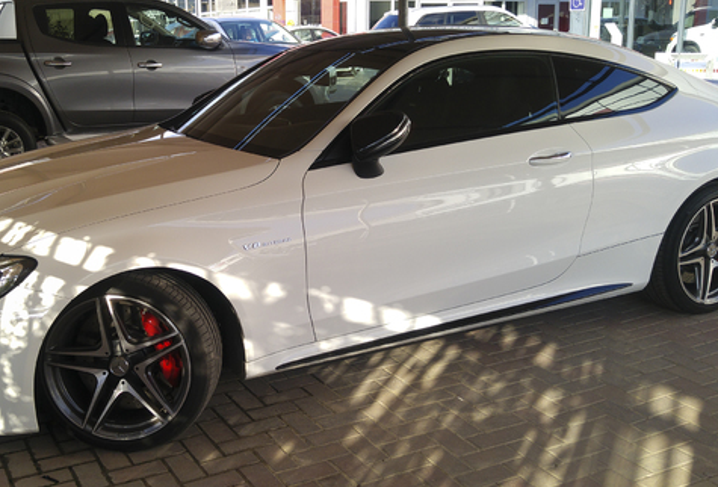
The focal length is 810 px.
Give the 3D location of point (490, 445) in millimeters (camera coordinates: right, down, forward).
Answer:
(558, 859, 3478)

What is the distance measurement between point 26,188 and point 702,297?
3.79 metres

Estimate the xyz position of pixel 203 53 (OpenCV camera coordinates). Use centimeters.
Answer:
(-178, -217, 924)

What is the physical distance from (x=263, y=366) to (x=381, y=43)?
182cm

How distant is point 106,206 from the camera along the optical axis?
3.24m

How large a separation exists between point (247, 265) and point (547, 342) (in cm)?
203

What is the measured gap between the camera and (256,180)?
3.46 meters

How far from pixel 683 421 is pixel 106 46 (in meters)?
7.21

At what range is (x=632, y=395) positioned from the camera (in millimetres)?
3950

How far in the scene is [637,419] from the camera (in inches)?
146

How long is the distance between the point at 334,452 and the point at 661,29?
2004 cm

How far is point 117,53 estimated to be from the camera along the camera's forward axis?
28.7 ft

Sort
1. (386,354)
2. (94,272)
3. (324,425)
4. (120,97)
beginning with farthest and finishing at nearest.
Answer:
1. (120,97)
2. (386,354)
3. (324,425)
4. (94,272)

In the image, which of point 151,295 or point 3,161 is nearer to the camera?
point 151,295

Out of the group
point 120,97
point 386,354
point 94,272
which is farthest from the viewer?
point 120,97

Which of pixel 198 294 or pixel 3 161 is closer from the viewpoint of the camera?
pixel 198 294

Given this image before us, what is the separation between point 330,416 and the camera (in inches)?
147

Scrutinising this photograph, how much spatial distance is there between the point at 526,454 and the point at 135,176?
205cm

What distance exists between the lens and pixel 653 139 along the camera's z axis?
4398mm

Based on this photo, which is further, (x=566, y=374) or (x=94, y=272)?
(x=566, y=374)

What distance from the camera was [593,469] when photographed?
10.8ft

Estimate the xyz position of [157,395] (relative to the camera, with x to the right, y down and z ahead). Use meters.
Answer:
(-0.83, 0.63, 3.30)

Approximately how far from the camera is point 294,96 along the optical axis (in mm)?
4087
